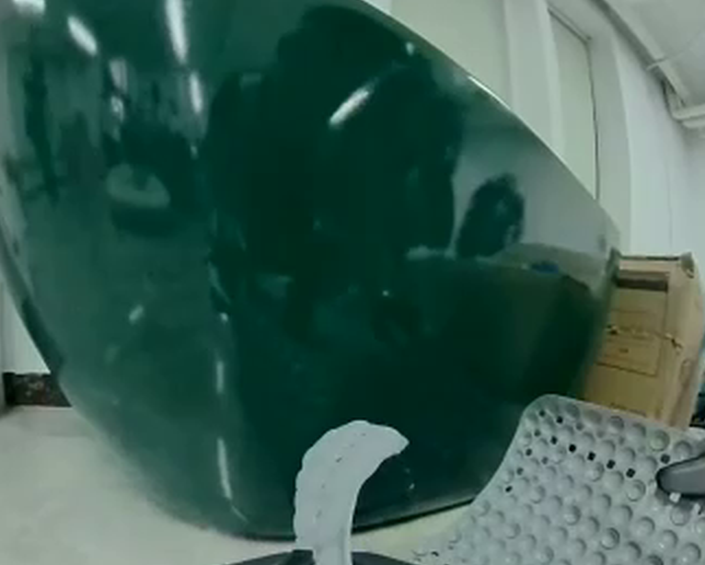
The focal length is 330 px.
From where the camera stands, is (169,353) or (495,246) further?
(495,246)

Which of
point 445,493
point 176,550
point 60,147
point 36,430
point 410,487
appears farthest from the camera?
point 36,430

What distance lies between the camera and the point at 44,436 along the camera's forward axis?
1.526ft

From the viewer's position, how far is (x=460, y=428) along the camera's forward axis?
1.324 feet

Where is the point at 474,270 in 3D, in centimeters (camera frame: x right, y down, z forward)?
(13.0, -1.6, 35.9)

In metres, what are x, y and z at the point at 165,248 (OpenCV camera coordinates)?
(-0.136, -0.031, 0.229)

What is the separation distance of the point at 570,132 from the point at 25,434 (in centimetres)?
242.5

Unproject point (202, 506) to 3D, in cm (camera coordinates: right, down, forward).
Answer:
(-17.1, 24.8, 29.2)

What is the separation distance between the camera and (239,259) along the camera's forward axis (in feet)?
0.808

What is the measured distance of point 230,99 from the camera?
23.1 cm

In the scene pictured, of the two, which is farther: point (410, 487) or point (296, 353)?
point (410, 487)

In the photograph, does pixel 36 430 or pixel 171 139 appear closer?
pixel 171 139

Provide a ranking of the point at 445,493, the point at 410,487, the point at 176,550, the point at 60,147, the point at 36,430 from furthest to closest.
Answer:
1. the point at 36,430
2. the point at 445,493
3. the point at 410,487
4. the point at 176,550
5. the point at 60,147

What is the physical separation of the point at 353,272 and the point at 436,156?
0.453ft

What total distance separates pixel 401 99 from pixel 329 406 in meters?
0.287

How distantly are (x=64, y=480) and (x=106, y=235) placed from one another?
1.449 feet

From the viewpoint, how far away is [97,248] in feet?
0.727

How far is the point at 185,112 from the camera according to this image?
0.219m

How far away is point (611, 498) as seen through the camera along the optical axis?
0.257m

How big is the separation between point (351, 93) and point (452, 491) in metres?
0.520

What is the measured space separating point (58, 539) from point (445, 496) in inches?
21.48

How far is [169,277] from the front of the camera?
0.233 metres

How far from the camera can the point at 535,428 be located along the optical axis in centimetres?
37.0
